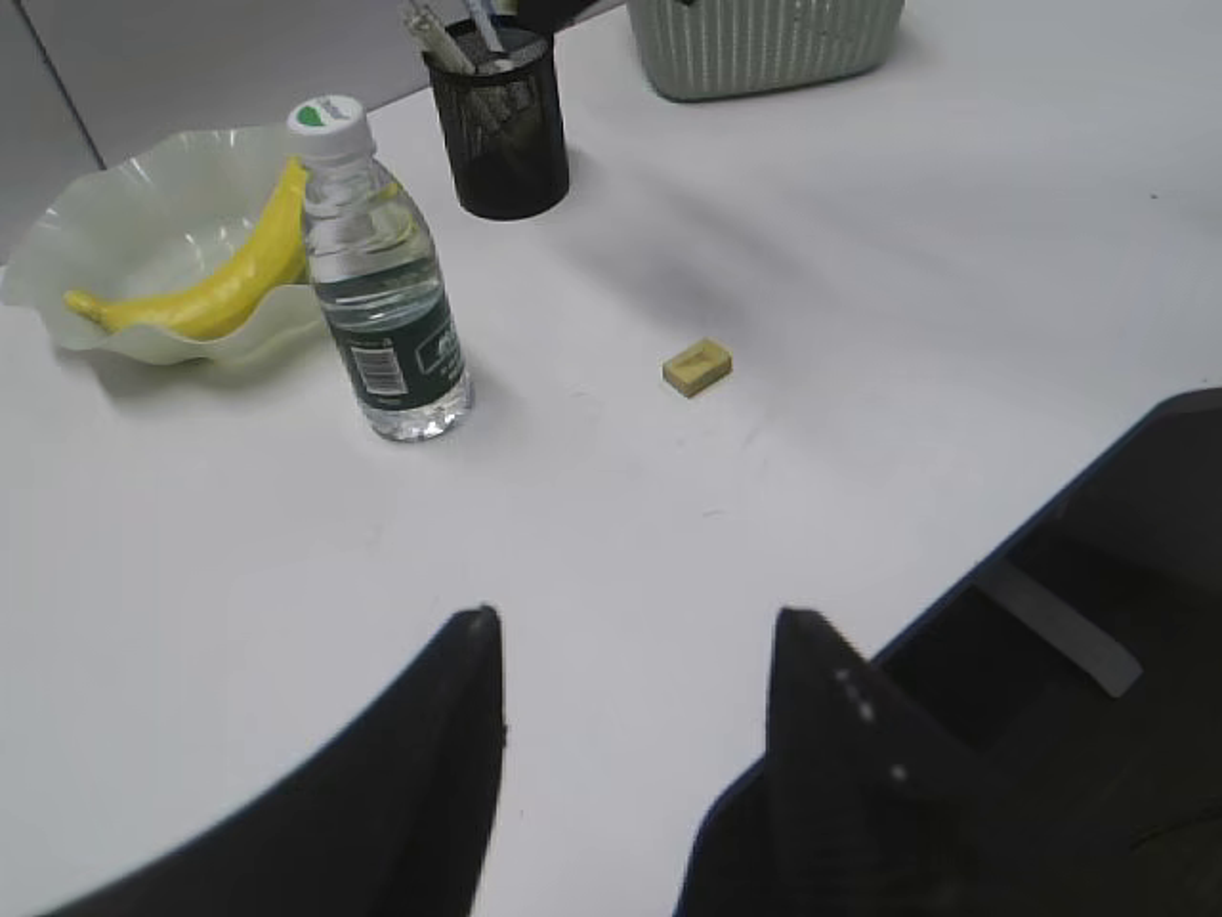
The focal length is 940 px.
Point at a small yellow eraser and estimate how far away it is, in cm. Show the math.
Pixel: (707, 362)
Edge pixels: (671, 384), (726, 350)
Apparent span = sqrt((726 - 671)**2 + (384 - 350)**2) = 65 px
True span ~ 3.6 cm
Distance from the camera = focal length * true span / apparent span = 940 * 3.6 / 65 = 52.1 cm
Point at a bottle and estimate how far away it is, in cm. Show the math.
Pixel: (375, 276)
Edge pixels: (327, 97), (419, 438)
Apparent span = sqrt((419 - 327)**2 + (438 - 97)**2) = 353 px
True span ~ 17.0 cm
Distance from the camera = focal length * true span / apparent span = 940 * 17.0 / 353 = 45.3 cm
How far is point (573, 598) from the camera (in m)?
0.414
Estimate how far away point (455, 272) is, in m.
0.586
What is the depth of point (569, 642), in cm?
39.9
